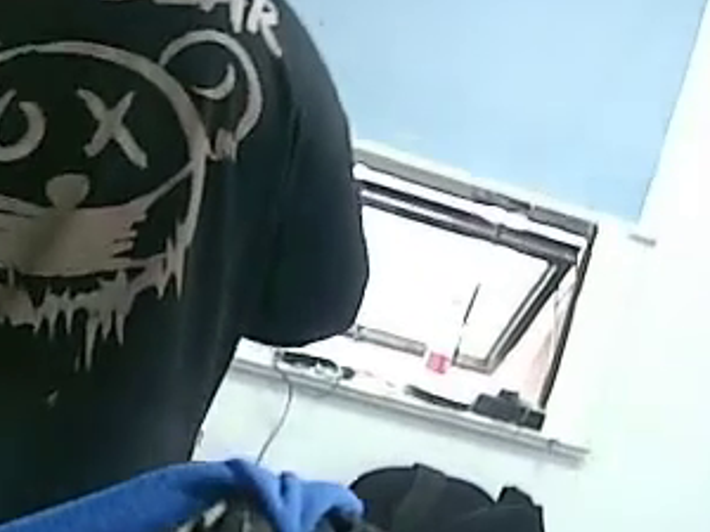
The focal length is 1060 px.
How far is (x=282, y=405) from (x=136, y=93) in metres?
1.884

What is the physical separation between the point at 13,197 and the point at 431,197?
1947 millimetres

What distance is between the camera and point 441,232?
2.663 meters

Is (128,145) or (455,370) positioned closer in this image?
(128,145)

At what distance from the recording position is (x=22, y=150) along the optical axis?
0.734 meters

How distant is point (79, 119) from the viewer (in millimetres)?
736

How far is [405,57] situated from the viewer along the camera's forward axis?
2607mm

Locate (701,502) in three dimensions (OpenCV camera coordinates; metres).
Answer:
(0.914, 0.623, 2.781)

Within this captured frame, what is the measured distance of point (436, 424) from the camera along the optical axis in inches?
104.12

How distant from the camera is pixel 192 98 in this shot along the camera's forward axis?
753 mm

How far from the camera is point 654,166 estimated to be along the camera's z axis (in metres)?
2.718

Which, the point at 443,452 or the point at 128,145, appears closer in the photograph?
the point at 128,145

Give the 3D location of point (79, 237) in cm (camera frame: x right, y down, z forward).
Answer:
(-19.1, -1.9, 74.4)

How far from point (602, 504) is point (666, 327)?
0.488 meters

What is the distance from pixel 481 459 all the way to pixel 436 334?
33.9cm

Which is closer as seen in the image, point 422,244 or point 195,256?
point 195,256

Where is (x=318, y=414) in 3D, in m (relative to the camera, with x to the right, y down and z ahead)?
(-0.090, 0.365, 2.591)

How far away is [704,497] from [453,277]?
897 millimetres

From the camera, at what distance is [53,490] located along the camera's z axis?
0.757 meters

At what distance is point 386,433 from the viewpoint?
2621mm

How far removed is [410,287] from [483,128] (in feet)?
1.387
